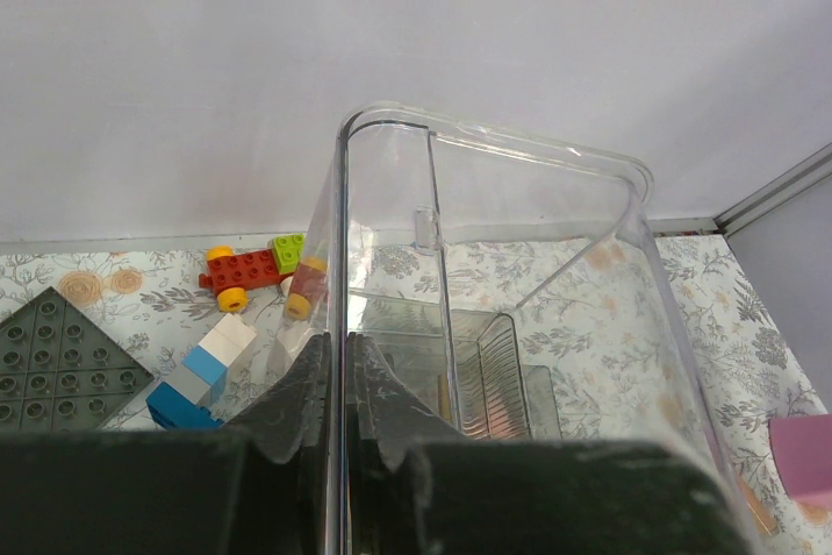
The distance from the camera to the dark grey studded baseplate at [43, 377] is 41.1 cm.
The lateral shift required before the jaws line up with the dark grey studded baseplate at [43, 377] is 25.4 cm left.
